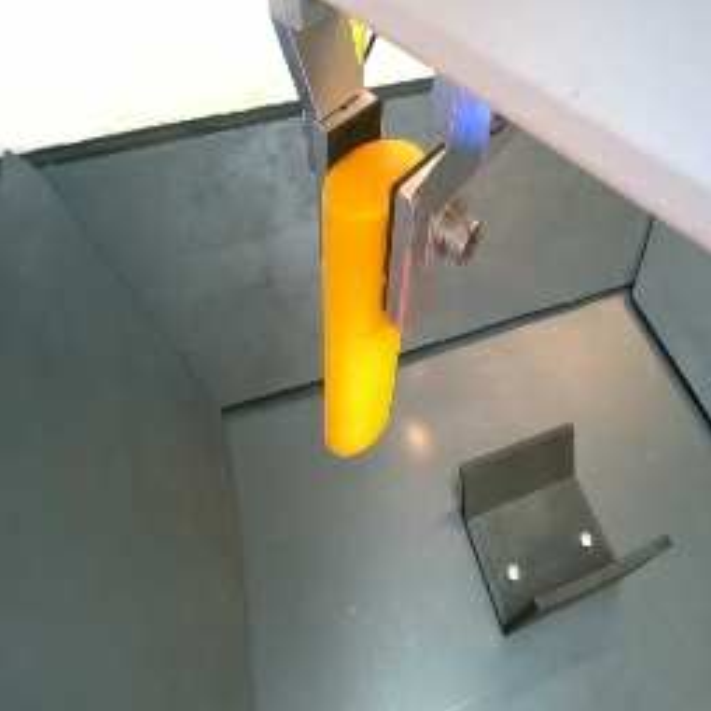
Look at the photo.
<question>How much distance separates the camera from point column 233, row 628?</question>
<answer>roughly 34.5 centimeters</answer>
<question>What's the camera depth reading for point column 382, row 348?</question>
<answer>roughly 15.6 centimeters</answer>
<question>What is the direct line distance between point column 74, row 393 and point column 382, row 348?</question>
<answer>roughly 27.1 centimeters</answer>
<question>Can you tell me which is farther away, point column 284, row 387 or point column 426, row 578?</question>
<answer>point column 284, row 387</answer>
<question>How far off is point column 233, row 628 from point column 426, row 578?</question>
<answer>roughly 16.6 centimeters</answer>
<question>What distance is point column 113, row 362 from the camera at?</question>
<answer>roughly 35.5 centimeters</answer>
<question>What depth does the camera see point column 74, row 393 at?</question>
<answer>roughly 31.6 centimeters</answer>
